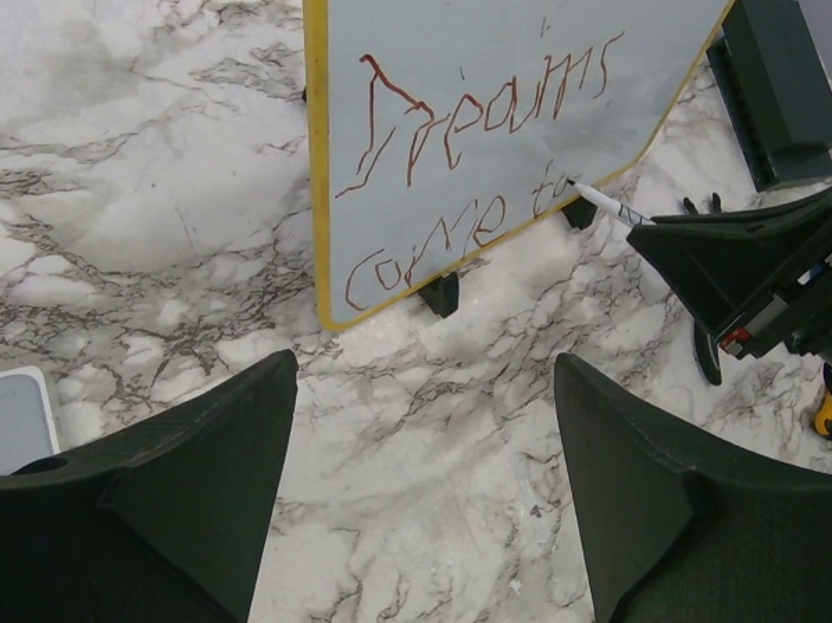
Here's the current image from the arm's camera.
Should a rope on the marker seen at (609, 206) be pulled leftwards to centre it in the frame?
yes

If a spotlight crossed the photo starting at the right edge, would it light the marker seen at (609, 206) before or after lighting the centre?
before

